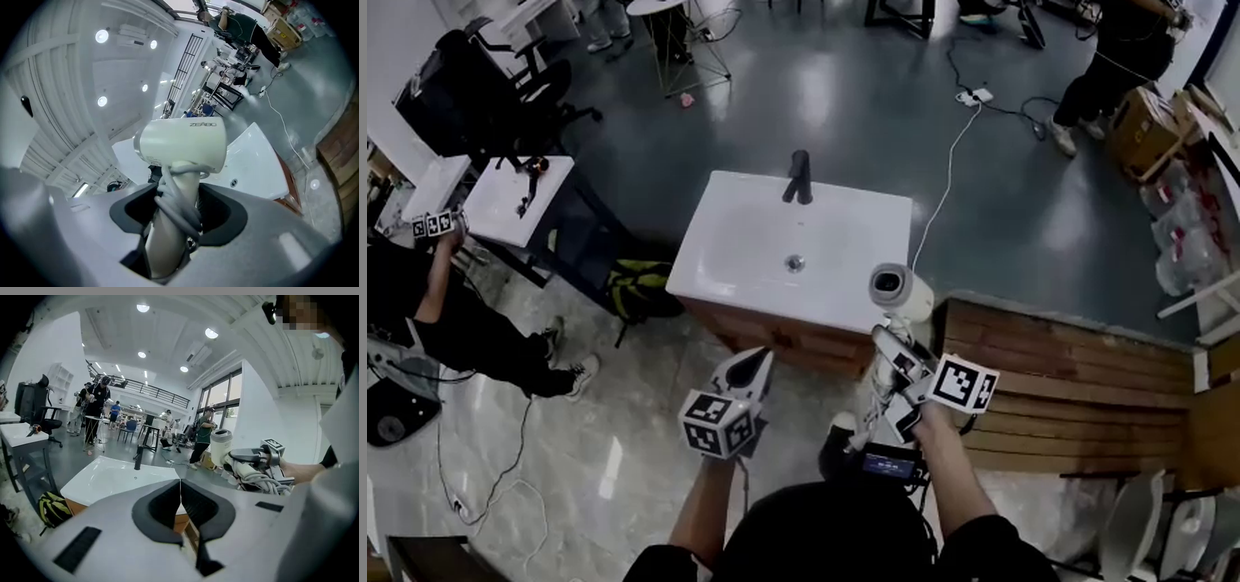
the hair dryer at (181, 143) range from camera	10 cm
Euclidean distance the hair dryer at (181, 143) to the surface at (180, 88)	640 cm
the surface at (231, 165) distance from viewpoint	42 cm
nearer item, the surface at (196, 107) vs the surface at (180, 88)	the surface at (180, 88)
